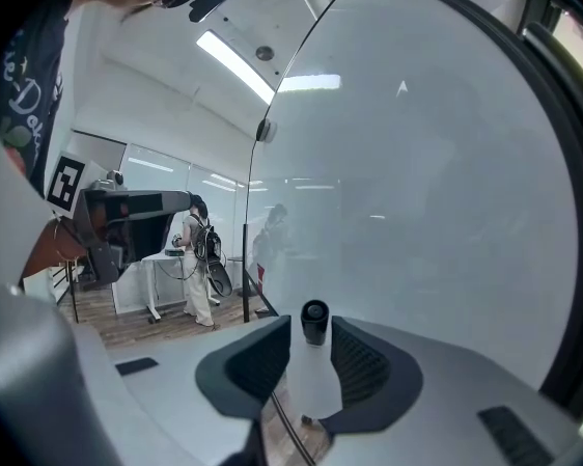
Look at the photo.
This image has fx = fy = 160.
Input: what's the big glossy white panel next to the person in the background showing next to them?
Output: the person's reflection shows up on the panel next to them.
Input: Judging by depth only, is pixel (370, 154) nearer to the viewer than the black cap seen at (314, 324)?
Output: no
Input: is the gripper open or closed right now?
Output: it's partly open, with its two jaws apart and something between them.
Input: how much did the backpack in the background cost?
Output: i can't tell what the backpack cost from a photo.
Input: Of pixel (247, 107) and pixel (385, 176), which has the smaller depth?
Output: pixel (385, 176)
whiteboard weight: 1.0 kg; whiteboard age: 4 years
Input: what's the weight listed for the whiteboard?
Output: the whiteboard's weight is listed as 1.0 kg.
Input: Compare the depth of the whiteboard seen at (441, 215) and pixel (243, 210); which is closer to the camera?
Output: whiteboard seen at (441, 215)
